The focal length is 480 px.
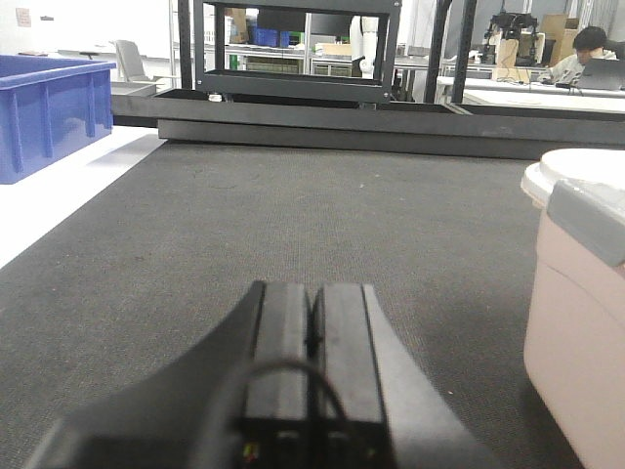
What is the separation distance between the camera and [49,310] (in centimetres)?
38.8

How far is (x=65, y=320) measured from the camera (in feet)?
1.23

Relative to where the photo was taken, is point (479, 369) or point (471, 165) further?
point (471, 165)

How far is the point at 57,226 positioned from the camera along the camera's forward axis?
572mm

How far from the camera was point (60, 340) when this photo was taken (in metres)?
0.35

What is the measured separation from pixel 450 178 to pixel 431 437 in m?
0.80

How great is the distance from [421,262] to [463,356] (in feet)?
0.52

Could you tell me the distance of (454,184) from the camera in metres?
0.79

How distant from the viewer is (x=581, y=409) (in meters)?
0.25

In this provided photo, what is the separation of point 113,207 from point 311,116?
461 millimetres

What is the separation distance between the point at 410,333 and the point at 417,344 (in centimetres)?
1.4

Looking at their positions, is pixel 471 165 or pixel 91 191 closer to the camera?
pixel 91 191

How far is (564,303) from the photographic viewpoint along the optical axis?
0.878ft

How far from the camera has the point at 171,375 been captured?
0.244 ft

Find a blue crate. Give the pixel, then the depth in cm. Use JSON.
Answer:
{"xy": [50, 106], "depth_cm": 79.5}

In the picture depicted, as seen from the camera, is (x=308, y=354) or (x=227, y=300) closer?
(x=308, y=354)

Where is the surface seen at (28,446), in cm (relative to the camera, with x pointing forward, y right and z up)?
(26.3, -14.9, -12.7)

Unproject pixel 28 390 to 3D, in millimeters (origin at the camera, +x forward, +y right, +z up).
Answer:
(300, -169, -110)

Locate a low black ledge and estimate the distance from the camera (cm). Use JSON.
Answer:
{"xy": [342, 133], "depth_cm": 99.8}
